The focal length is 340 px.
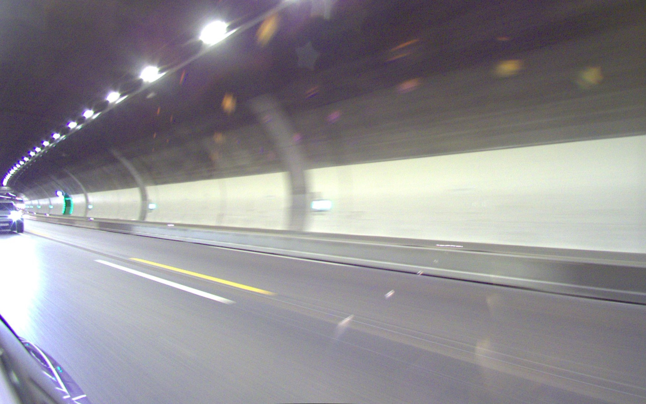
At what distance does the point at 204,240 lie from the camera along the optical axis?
12.6m

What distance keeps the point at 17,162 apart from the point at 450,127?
59893mm

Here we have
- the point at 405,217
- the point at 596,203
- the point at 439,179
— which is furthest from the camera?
the point at 405,217

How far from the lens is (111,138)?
2637 cm

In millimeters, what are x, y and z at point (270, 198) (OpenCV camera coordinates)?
(-2609, -130, 18381)

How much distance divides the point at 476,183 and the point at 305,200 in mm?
8033

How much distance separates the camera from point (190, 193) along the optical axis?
79.6 feet

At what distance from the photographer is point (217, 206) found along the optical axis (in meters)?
21.8

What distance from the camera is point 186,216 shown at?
24414 millimetres

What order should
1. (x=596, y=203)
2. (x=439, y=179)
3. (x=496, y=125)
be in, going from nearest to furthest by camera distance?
(x=596, y=203) → (x=496, y=125) → (x=439, y=179)

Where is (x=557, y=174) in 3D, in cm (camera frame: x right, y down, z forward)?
(701, -74, 982)

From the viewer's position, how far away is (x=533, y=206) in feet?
33.5

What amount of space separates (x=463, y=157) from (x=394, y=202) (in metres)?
3.10

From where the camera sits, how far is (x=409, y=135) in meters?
12.3

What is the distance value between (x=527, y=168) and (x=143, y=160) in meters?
26.2

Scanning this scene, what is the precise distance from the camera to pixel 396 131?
12545 mm

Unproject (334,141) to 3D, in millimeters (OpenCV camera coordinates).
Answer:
(710, -2509, 14556)

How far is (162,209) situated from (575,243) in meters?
27.0

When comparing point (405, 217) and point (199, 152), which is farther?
point (199, 152)

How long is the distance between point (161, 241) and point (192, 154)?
9425 mm

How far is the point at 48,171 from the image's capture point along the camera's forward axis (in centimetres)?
4716

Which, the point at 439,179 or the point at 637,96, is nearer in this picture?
the point at 637,96

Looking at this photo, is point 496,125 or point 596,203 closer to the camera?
point 596,203
